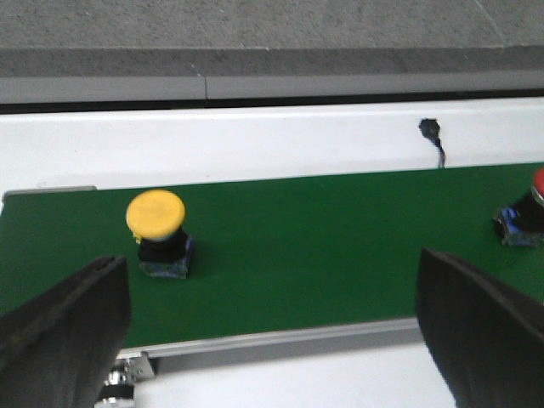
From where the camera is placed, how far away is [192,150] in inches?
19.87

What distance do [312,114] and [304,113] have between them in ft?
0.034

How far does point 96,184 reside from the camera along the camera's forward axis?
46.3 cm

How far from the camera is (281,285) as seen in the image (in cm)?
33.2

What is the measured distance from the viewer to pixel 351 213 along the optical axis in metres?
0.380

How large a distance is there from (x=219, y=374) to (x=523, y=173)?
347mm

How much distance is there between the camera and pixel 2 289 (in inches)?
12.43

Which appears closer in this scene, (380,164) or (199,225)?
(199,225)

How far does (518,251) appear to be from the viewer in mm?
365

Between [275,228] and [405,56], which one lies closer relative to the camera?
[275,228]

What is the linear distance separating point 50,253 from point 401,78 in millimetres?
459

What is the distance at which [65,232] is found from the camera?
34.8 centimetres

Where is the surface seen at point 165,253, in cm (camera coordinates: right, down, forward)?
(-7.9, 5.1, 30.9)

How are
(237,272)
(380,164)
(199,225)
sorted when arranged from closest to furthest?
(237,272), (199,225), (380,164)

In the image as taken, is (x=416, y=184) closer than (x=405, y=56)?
Yes

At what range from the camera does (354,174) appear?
0.408 metres

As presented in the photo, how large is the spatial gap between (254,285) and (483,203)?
0.757ft

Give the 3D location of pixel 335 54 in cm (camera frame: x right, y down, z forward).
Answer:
(7.5, -15.7, 50.3)

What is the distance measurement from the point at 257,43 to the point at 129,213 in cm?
29.1

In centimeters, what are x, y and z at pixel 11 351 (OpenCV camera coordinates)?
(-3.7, 2.4, 6.0)

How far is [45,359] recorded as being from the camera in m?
0.067

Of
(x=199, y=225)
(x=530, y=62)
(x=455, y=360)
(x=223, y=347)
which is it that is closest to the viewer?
(x=455, y=360)

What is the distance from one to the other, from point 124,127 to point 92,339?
47.4 centimetres
